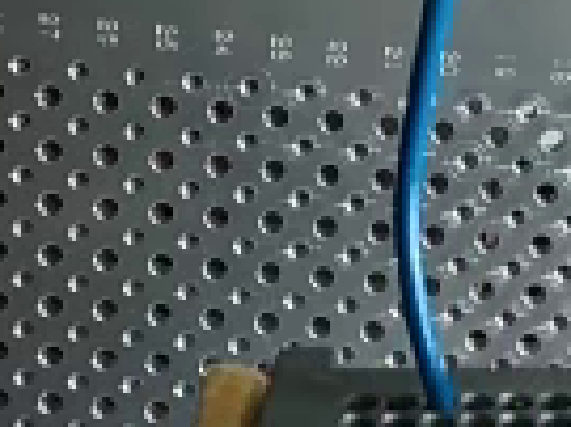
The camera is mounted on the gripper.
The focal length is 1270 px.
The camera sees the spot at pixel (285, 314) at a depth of 49 cm.
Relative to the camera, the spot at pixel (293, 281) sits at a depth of 48 cm.
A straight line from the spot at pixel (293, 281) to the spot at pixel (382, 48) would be 9 cm long.
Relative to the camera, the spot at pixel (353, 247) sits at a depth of 48 cm.
